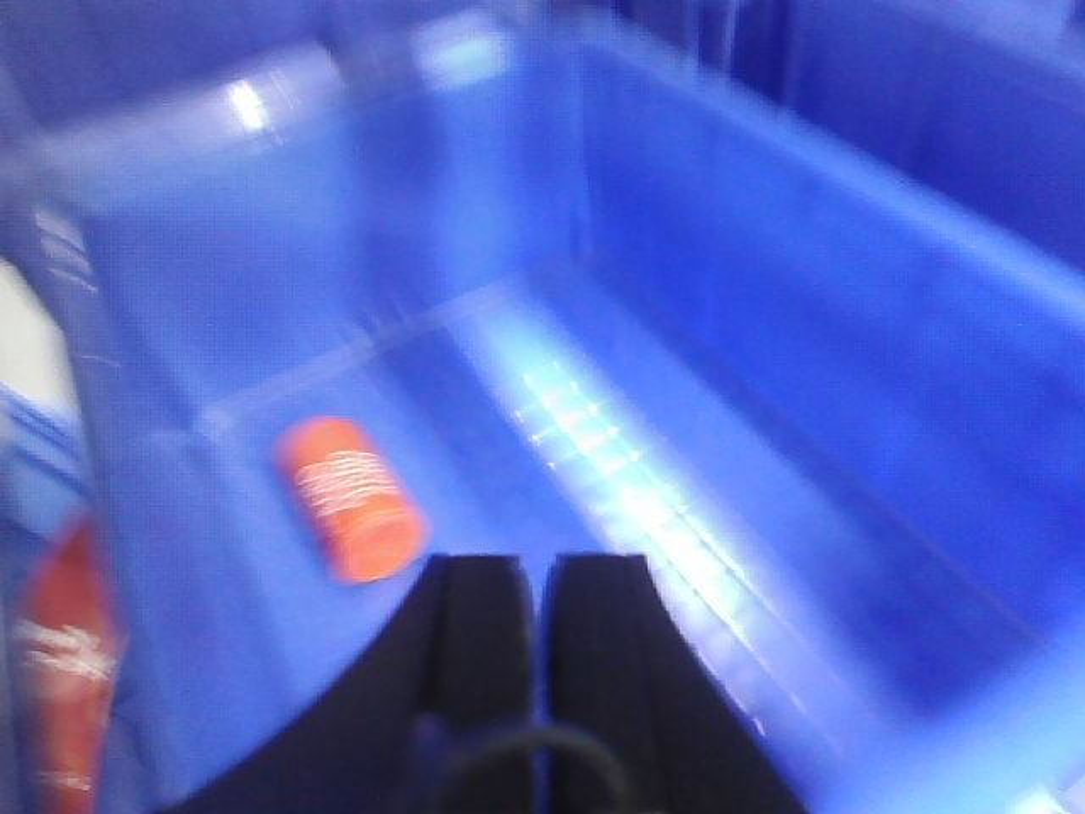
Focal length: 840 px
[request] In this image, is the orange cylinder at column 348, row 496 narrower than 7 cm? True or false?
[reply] true
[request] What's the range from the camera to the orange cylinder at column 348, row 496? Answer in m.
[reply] 0.426
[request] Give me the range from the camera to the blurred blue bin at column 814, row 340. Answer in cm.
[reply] 41.6
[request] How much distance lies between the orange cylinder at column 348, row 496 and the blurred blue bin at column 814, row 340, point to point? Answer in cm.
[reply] 24.6
